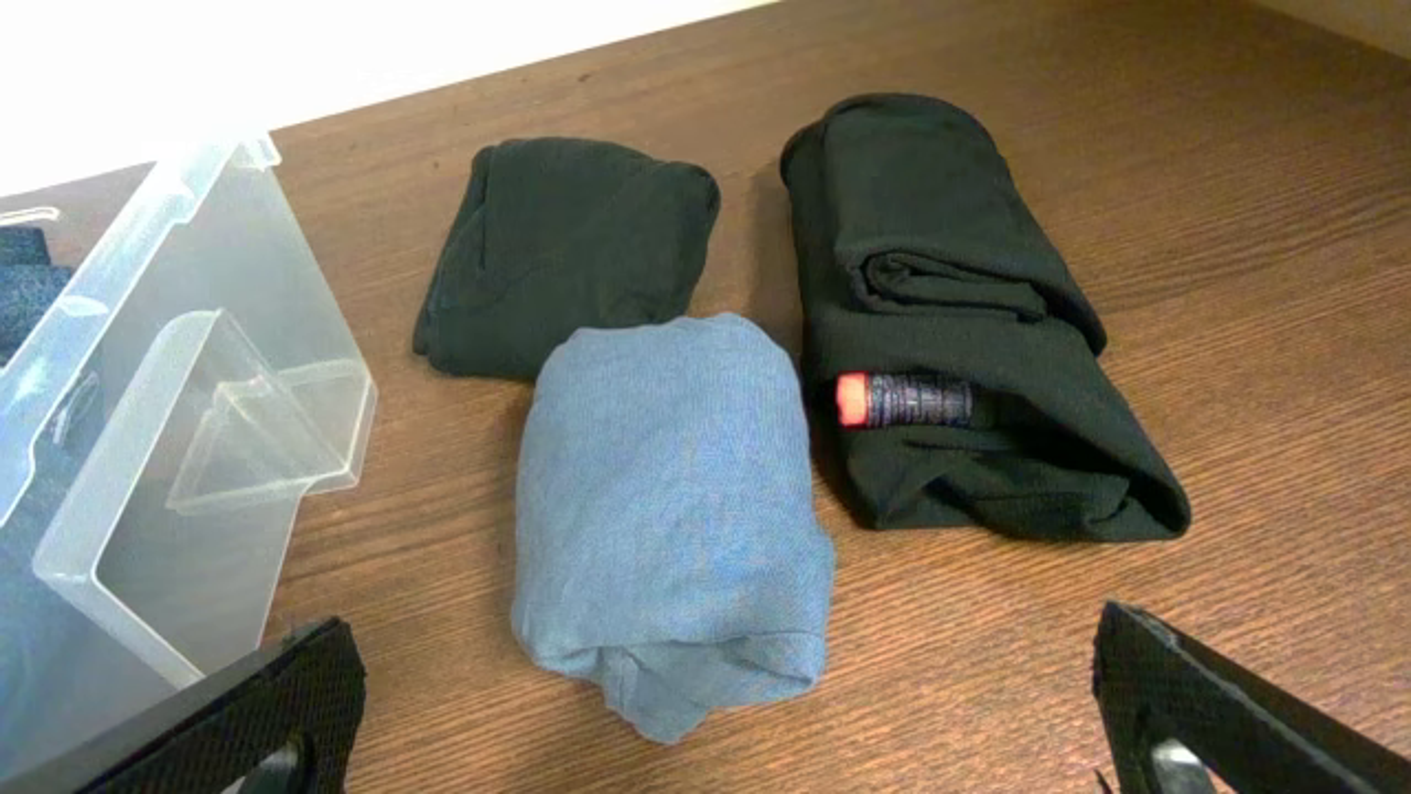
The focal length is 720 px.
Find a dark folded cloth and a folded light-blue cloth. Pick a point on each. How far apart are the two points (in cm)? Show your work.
Dark folded cloth: at (561, 252), depth ≈ 29.8 cm
Folded light-blue cloth: at (660, 508), depth ≈ 19.3 cm
Difference in the image plane ≈ 10.1 cm
Depth difference = 29.8 - 19.3 = 10.5 cm
Straight-line distance = √(difference in the image plane² + depth difference²) = √(10.1² + 10.5²) = 14.6 cm
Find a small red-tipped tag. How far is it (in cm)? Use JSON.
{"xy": [849, 398], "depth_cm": 24.7}
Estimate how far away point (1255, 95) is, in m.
0.419
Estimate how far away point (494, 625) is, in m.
0.243
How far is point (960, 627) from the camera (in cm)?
22.6
